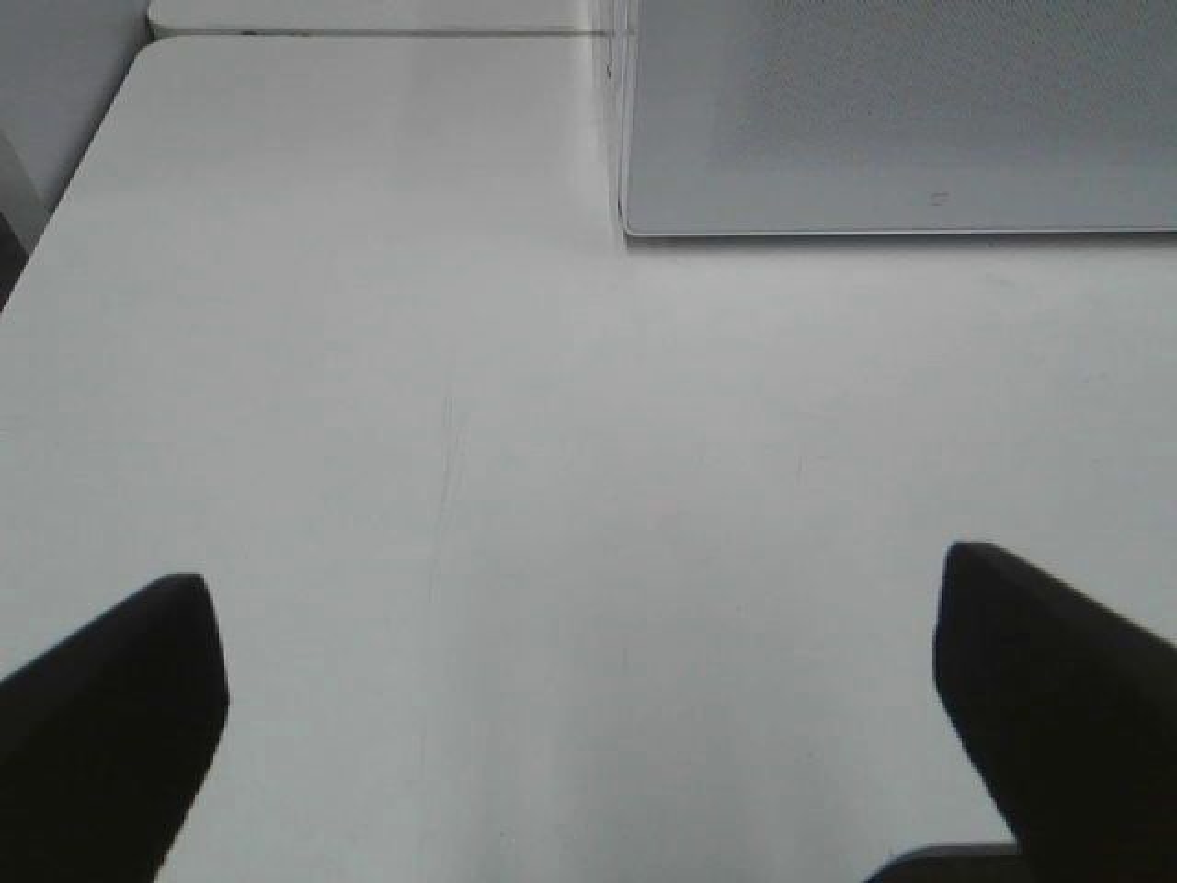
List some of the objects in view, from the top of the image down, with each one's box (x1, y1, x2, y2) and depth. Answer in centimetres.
1. gray metal panel: [622, 0, 1177, 235]; 47.2 cm
2. gray metal panel: [0, 0, 149, 210]; 58.1 cm

